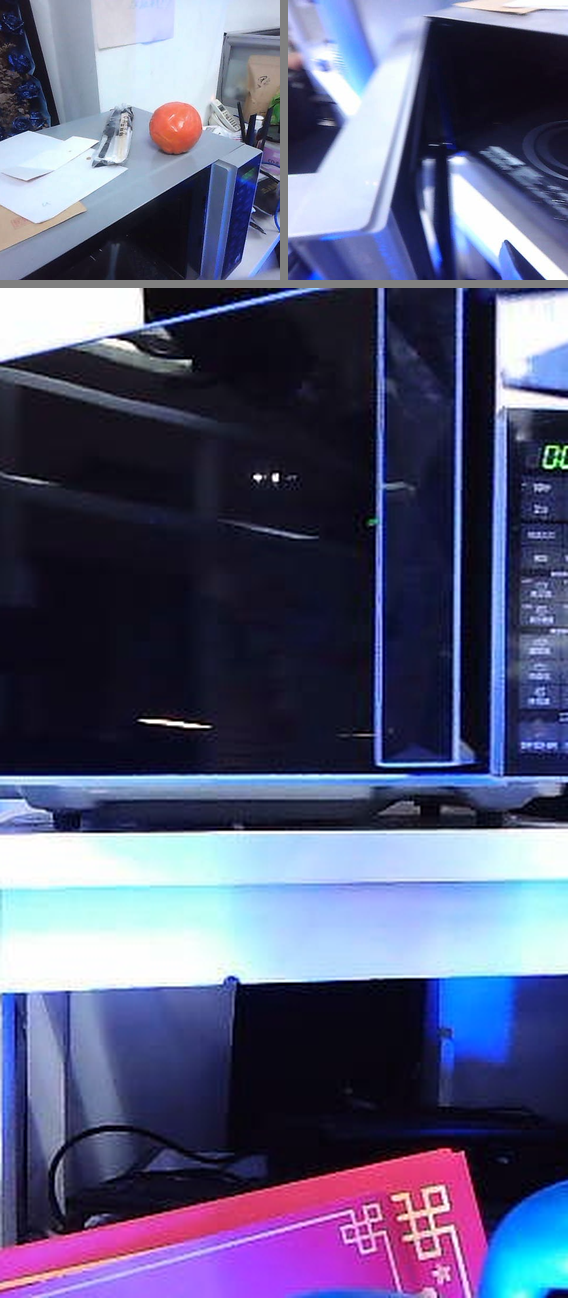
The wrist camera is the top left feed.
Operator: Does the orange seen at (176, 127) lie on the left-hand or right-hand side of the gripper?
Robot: right
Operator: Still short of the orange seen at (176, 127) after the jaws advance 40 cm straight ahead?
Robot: no
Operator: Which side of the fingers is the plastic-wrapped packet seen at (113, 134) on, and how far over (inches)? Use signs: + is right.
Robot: -1.5
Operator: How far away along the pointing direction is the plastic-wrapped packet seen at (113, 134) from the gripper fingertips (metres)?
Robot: 0.315
